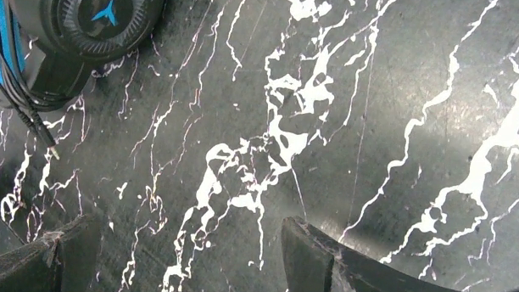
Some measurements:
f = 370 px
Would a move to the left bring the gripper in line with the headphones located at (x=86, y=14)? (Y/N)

Y

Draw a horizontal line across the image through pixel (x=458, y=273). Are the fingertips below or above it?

The fingertips appear above pixel (x=458, y=273) in the image.

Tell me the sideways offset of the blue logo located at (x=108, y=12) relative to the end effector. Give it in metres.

Just about 0.054 metres left.

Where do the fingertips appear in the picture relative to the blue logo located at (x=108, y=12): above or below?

The fingertips appear below the blue logo located at (x=108, y=12) in the picture.

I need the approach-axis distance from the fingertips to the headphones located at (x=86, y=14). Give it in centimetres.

About 14.1 centimetres along the axis.

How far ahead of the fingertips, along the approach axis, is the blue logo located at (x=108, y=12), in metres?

Roughly 0.150 metres.

